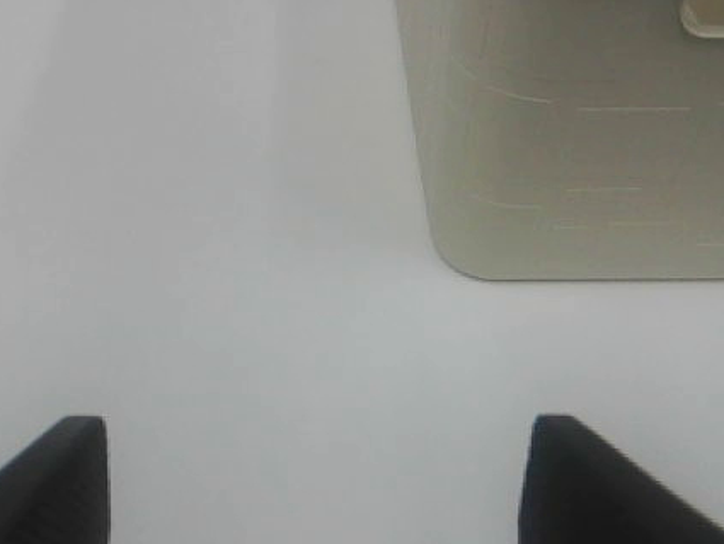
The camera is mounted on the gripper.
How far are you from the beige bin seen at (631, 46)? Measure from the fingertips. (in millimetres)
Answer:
Approximately 273 mm.
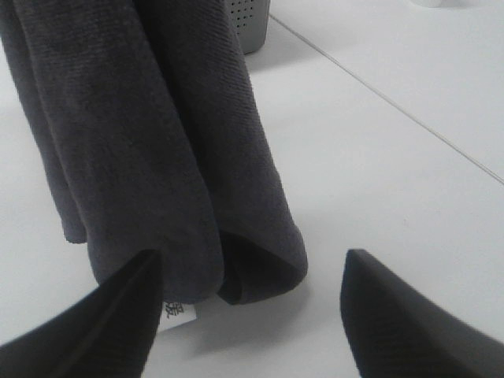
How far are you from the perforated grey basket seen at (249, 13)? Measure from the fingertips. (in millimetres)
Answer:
Approximately 396 mm.
